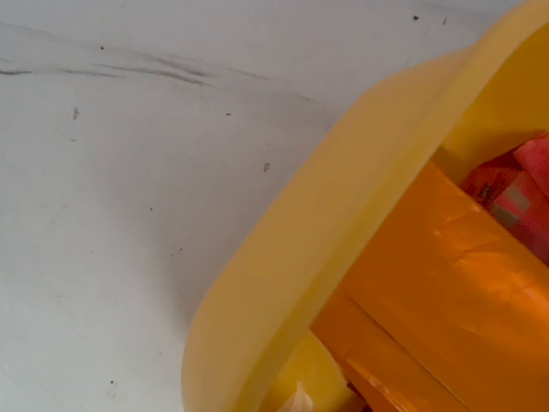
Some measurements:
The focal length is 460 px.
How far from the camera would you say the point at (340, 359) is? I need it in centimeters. 13.6
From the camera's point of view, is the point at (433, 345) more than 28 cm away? Nope.
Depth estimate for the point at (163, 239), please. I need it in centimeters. 15.7
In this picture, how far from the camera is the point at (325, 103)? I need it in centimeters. 17.7
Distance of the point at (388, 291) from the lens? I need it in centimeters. 13.9
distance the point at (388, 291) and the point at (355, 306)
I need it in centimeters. 1.0
